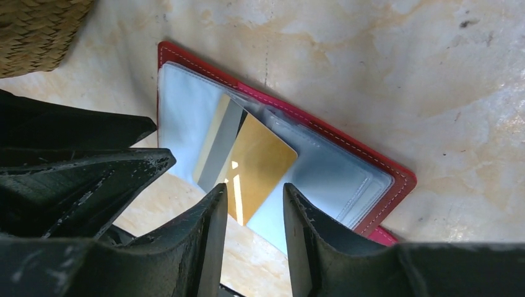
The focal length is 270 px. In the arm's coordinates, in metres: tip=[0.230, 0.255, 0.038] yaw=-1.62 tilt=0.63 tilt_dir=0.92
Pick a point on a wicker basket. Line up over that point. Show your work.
Wicker basket: at (41, 23)
Spot straight below the gripper: (266, 176)
Error right in the picture ≈ -0.145 m
Error up in the picture ≈ 0.077 m
Picture right, in the arm's axes = (cos(yaw), sin(yaw)) = (cos(-1.62), sin(-1.62)) = (-0.049, -0.999)
Picture up, in the arm's axes = (-sin(yaw), cos(yaw)) = (0.999, -0.049)
Move = error right × picture right + error up × picture up = -0.145 × (-0.049, -0.999) + 0.077 × (0.999, -0.049) = (0.084, 0.141) m
New position = tip + move = (0.230, 0.255) + (0.084, 0.141) = (0.314, 0.396) m
Length of the move = √(0.084² + 0.141²) = 0.164 m
Lined up before the move (within 0.02 m)? 0.164 ≥ 0.02, so no
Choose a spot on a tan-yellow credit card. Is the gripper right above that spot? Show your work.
Tan-yellow credit card: at (246, 159)
Spot straight below the gripper: (266, 176)
Error right in the picture ≈ -0.012 m
Error up in the picture ≈ 0.007 m
Picture right, in the arm's axes = (cos(yaw), sin(yaw)) = (cos(-1.62), sin(-1.62)) = (-0.049, -0.999)
Picture up, in the arm's axes = (-sin(yaw), cos(yaw)) = (0.999, -0.049)
Move = error right × picture right + error up × picture up = -0.012 × (-0.049, -0.999) + 0.007 × (0.999, -0.049) = (0.008, 0.012) m
New position = tip + move = (0.230, 0.255) + (0.008, 0.012) = (0.238, 0.267) m
Length of the move = √(0.008² + 0.012²) = 0.014 m
Lined up (within 0.02 m)? 0.014 < 0.02, so yes
